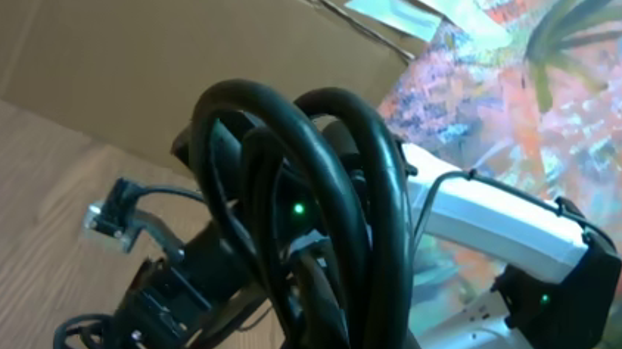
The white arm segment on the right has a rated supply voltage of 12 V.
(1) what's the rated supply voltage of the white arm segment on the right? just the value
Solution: 12 V
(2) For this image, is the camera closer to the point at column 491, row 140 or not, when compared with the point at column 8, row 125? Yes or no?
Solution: no
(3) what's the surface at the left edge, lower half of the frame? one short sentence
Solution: It's a light brown wood-grain surface.
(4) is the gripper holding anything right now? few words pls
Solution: no held object visible
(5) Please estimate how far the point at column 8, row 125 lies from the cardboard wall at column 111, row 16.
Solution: approximately 24.8 cm
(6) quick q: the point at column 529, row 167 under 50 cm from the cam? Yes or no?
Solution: no
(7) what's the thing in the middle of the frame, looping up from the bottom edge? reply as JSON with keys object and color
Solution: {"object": "thick looped cables or tubes", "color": "black"}
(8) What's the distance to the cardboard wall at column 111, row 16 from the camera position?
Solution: approximately 83.0 cm
